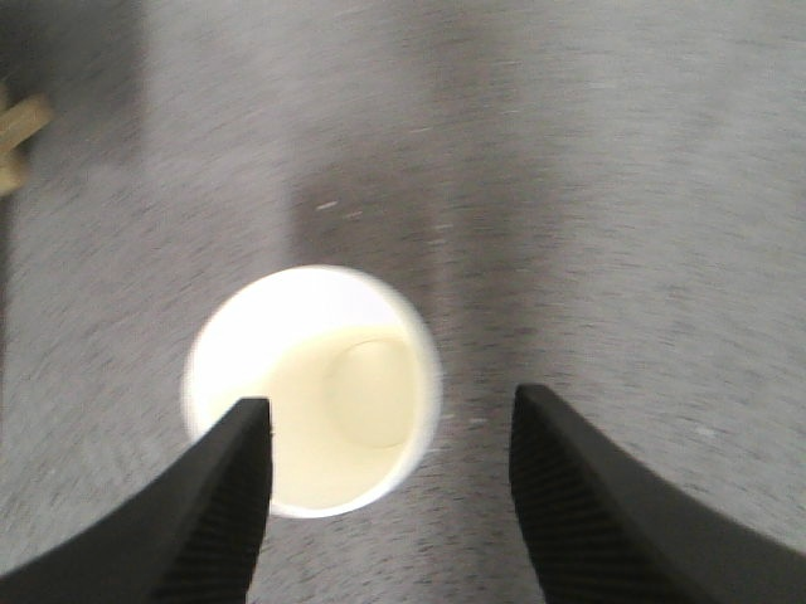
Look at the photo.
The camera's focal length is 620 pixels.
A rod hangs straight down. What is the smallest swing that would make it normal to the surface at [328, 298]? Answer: ~85 deg.
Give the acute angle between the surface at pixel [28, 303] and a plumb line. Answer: ~90 deg.
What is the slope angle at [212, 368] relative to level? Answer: ~82 deg.
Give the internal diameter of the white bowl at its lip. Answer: ~0.09 m.
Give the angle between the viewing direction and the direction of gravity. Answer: ~15 deg.
